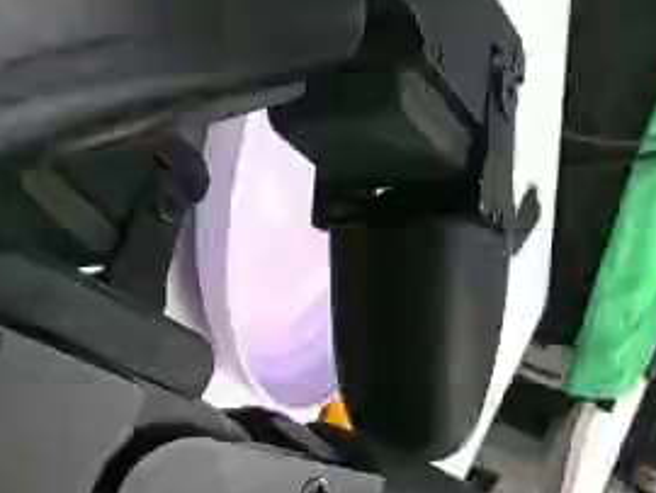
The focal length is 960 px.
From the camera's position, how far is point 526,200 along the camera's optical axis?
0.713 meters

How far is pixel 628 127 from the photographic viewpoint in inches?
28.44

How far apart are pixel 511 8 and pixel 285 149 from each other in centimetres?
24.8

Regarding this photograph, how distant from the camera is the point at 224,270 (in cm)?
30.4

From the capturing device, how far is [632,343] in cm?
86.8

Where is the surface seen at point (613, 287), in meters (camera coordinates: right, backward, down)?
(0.250, -0.828, 0.037)

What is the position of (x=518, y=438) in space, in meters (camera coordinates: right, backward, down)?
(0.246, -1.216, 0.249)

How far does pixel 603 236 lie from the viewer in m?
0.813

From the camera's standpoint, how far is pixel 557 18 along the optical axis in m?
0.650

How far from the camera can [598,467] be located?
4.154ft

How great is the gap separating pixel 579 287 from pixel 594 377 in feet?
0.294

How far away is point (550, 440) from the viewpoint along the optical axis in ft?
3.824

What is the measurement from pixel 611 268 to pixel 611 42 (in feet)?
0.725

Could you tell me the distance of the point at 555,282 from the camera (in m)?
0.881

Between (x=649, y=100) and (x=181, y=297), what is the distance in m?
0.488

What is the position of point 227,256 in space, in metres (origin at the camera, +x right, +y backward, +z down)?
(-0.031, -0.302, 0.003)
